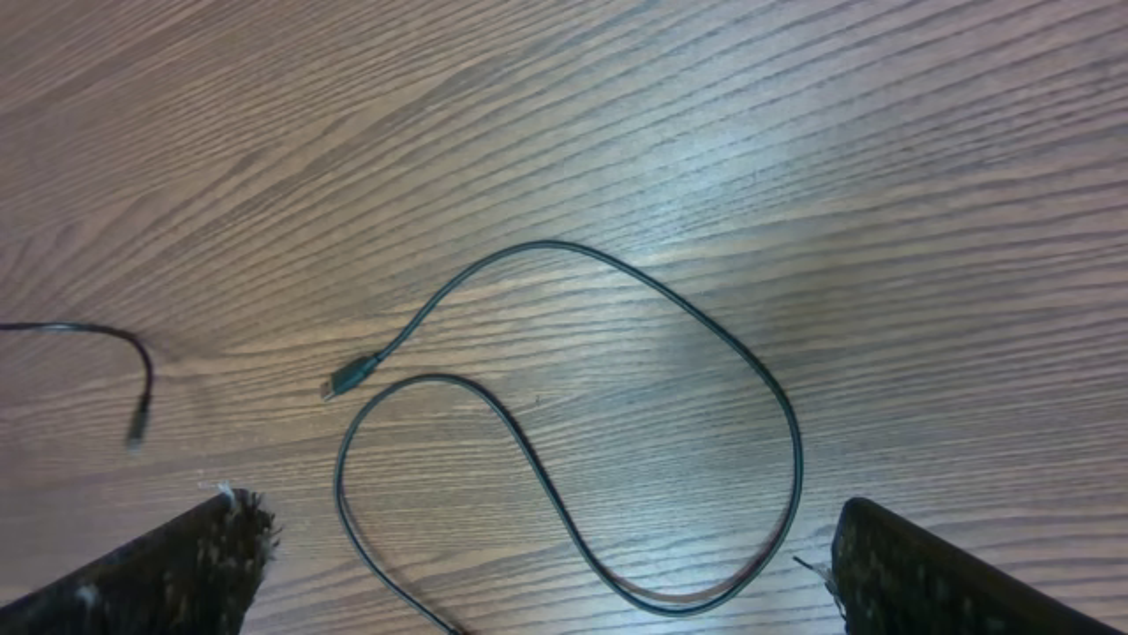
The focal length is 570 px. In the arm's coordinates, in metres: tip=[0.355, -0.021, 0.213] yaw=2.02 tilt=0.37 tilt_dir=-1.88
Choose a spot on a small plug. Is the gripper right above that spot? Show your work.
Small plug: pixel (358, 369)
Spot straight below the gripper: (673, 308)
Error right in the image ≈ -0.198 m
Error up in the image ≈ -0.050 m
Image right, in the arm's axes = (cos(yaw), sin(yaw)) = (cos(2.02), sin(2.02)) = (-0.434, 0.901)
Image up, in the arm's axes = (-sin(yaw), cos(yaw)) = (-0.901, -0.434)
Move = error right × image right + error up × image up = -0.198 × (-0.434, 0.901) + (-0.050) × (-0.901, -0.434) = (0.131, -0.157) m
New position = tip + move = (0.355, -0.021) + (0.131, -0.157) = (0.486, -0.178) m
Length of the move = √(0.131² + (-0.157)²) = 0.204 m
Lined up (within 0.02 m)? 0.204 ≥ 0.02, so no
